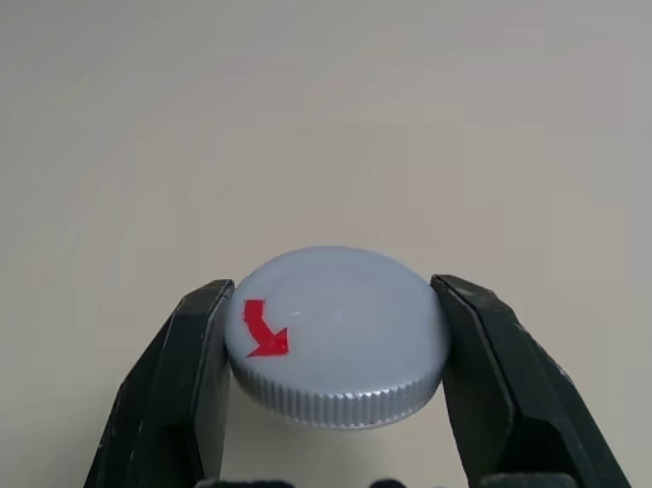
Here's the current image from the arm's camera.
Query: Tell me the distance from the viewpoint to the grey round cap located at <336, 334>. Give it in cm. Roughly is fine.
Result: 11 cm
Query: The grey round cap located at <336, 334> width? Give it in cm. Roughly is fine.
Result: 5 cm
